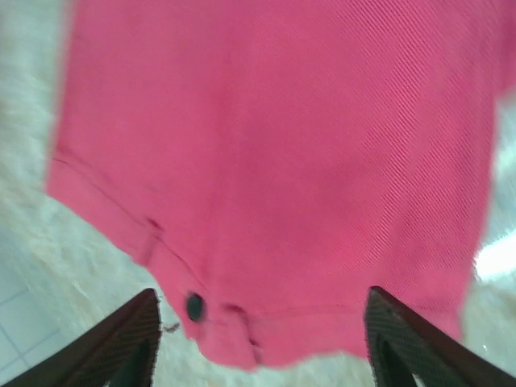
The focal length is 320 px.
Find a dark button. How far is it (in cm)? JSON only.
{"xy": [194, 306], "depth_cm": 24.5}
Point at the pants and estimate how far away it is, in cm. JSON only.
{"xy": [282, 161], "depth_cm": 18.8}
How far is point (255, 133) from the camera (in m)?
0.190
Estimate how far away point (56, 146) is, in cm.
27.3
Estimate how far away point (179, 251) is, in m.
0.247
